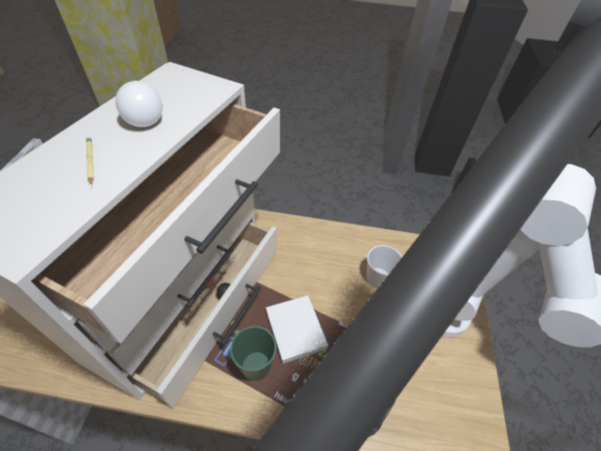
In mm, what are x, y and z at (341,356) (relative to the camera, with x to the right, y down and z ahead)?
(22, 71, 203)

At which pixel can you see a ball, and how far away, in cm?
(139,103), 54.1 cm

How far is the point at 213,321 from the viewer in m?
0.77

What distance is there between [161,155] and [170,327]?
1.500 feet

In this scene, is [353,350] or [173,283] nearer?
[353,350]

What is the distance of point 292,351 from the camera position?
810 millimetres

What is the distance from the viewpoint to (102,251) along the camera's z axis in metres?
0.57

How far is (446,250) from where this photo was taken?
0.681 feet

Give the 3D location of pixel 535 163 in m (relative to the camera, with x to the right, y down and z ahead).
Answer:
(0.136, -0.036, 0.215)

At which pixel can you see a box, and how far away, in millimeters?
[296, 329], 844 millimeters

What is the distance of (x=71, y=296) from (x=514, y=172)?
0.46 m

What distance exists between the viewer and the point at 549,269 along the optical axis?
1.939 feet

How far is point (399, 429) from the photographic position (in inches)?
29.28

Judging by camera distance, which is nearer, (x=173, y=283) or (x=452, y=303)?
(x=452, y=303)

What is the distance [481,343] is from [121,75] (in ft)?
8.55

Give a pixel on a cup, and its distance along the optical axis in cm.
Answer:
(380, 263), 97.0 cm

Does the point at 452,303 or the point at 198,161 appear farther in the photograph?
the point at 198,161

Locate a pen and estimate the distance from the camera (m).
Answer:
(89,161), 0.523 m

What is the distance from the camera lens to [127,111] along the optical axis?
1.785 feet

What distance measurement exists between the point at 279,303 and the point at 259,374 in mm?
182

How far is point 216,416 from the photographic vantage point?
74.6cm
